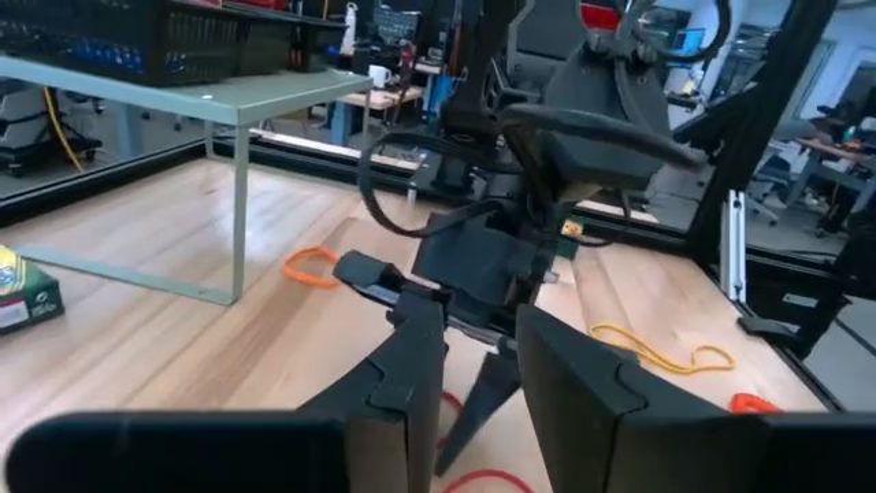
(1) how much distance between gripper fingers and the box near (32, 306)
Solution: 0.322 meters
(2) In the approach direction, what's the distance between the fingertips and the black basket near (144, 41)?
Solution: 0.199 meters
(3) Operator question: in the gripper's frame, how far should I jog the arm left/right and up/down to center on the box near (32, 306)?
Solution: 0.273 meters to the left; 0.074 meters down
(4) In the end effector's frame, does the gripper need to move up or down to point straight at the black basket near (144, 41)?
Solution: up
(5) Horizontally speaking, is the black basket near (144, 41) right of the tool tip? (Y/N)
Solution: N
